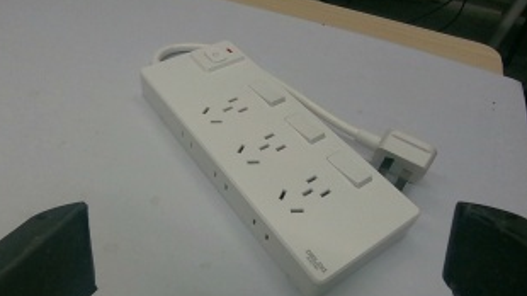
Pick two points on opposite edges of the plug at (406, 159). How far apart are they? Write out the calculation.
Physical size ≈ 3.7 cm
Opposite edges: (382, 137), (424, 175)
Size in pixels = √((424 - 382)² + (175 - 137)²) = 57 px
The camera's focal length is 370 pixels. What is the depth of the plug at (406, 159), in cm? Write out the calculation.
Distance = focal length × physical size / size in pixels = 370 × 3.7 / 57 = 24.0 cm
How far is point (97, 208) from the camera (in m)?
0.239
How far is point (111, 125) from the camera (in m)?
0.285
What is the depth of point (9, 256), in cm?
6.6
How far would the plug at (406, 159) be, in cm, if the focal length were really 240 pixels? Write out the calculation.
Distance = focal length × physical size / size in pixels = 240 × 3.7 / 57 = 15.6 cm
